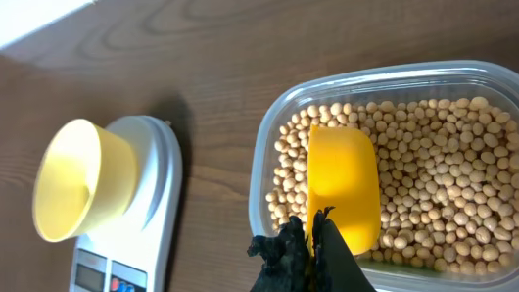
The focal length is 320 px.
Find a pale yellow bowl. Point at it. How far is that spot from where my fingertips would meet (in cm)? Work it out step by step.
Where the fingertips would meet: pixel (298, 250), depth ≈ 9.5 cm
Pale yellow bowl: pixel (99, 175), depth ≈ 28.0 cm
Ahead = object depth − fingertip depth = 28.0 − 9.5 = 18.5 cm
Right of the fingertips ≈ -17.8 cm
Down from the fingertips ≈ 0.3 cm
Total distance = √(ahead² + right² + down²) = √(18.5² + (-17.8)² + 0.3²) = 25.7 cm
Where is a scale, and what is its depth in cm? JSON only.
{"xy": [120, 252], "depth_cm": 33.4}
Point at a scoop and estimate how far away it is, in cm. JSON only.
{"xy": [343, 178], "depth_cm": 13.3}
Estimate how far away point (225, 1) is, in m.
0.39
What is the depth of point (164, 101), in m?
0.40
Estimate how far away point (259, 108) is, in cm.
31.6
